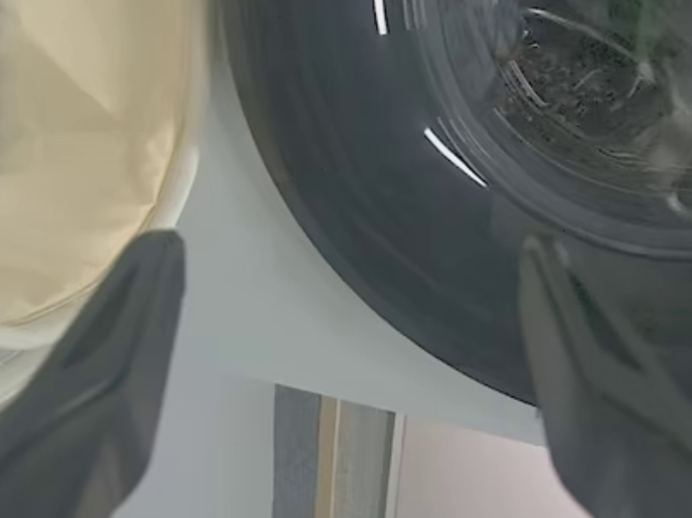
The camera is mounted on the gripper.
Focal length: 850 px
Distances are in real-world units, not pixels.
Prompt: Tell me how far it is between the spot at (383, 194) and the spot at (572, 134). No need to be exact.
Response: About 11 cm

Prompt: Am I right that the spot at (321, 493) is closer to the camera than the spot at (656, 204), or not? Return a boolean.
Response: False

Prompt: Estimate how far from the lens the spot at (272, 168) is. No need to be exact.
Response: About 48 cm

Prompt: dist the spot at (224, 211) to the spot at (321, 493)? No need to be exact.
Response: About 107 cm

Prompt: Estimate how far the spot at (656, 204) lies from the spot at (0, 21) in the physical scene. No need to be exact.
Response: About 39 cm

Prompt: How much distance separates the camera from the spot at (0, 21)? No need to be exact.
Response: About 48 cm

